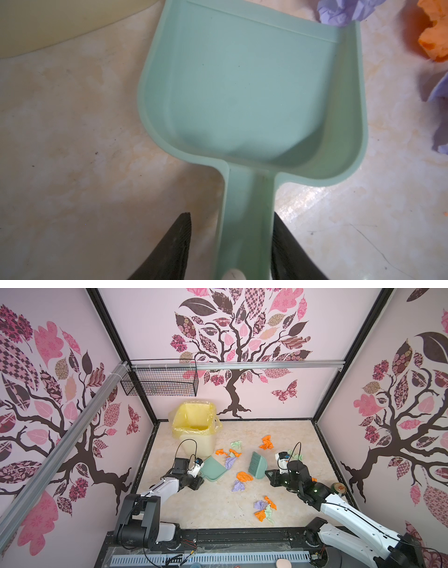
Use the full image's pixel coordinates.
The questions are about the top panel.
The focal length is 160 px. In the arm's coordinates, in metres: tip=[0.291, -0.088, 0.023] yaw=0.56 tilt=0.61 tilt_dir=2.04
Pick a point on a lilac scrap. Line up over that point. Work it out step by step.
Lilac scrap: pixel (339, 12)
Going straight down, the gripper lands at: (224, 224)
Error right in the picture ≈ 0.095 m
Error up in the picture ≈ 0.146 m
Picture right, in the arm's axes = (cos(yaw), sin(yaw)) = (cos(0.56), sin(0.56)) = (0.847, 0.531)
Picture up, in the arm's axes = (-sin(yaw), cos(yaw)) = (-0.531, 0.847)
Move = error right × picture right + error up × picture up = 0.095 × (0.847, 0.531) + 0.146 × (-0.531, 0.847) = (0.003, 0.174) m
New position = tip + move = (0.291, -0.088) + (0.003, 0.174) = (0.294, 0.086) m
Length of the move = √(0.003² + 0.174²) = 0.174 m
Lined up to begin with (within 0.02 m)? 0.174 ≥ 0.02, so no
